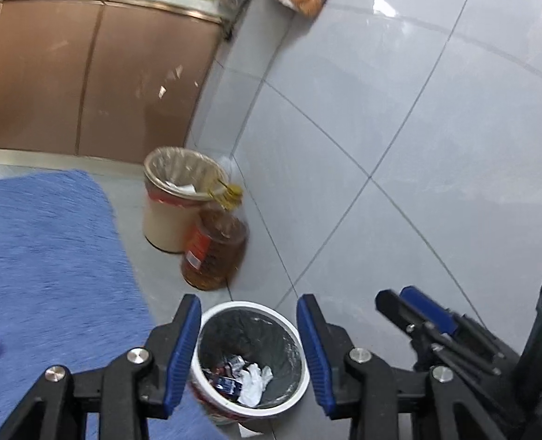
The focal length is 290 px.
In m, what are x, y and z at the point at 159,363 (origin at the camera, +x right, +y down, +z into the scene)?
(-0.032, 0.042, 0.071)

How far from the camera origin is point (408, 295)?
22.0cm

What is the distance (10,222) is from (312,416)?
65.1cm

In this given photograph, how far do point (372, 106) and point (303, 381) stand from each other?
538 millimetres

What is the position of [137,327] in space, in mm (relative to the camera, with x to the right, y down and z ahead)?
(-132, 108, 248)

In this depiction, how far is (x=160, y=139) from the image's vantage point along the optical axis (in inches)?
42.81

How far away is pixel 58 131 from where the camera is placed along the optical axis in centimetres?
87.1

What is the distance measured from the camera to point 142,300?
277 mm

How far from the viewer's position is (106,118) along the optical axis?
0.929 meters

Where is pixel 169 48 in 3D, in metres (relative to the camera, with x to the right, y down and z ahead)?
(-0.352, -0.619, 0.845)

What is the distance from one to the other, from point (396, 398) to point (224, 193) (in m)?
0.726

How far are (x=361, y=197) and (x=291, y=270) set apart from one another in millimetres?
253

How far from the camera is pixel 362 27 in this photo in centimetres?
49.1

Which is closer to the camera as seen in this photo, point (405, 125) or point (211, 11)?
point (405, 125)

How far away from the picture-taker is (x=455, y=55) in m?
0.318

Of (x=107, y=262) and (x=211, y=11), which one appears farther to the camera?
(x=211, y=11)

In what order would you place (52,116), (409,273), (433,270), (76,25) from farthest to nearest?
(52,116) → (76,25) → (409,273) → (433,270)

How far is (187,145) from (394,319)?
110.7 cm

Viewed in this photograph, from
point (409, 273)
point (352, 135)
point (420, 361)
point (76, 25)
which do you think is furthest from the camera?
point (76, 25)

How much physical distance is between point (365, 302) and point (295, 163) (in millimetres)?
371

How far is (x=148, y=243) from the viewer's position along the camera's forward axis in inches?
36.77

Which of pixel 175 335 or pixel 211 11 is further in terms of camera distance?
pixel 211 11

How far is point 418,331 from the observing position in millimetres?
159
